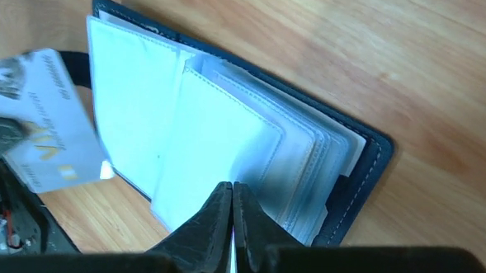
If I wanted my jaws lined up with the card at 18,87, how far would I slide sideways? 107 mm left
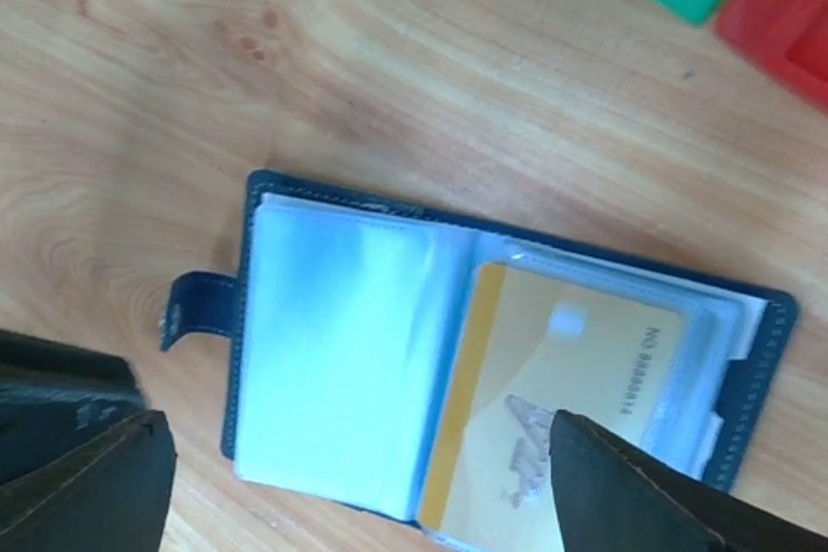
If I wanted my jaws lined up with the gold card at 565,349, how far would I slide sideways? 61 mm right
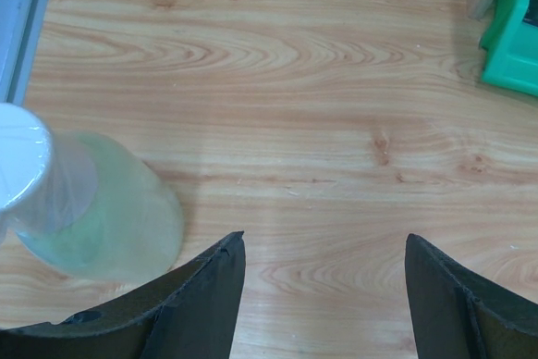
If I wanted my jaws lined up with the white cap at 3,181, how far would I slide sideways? 125 mm left
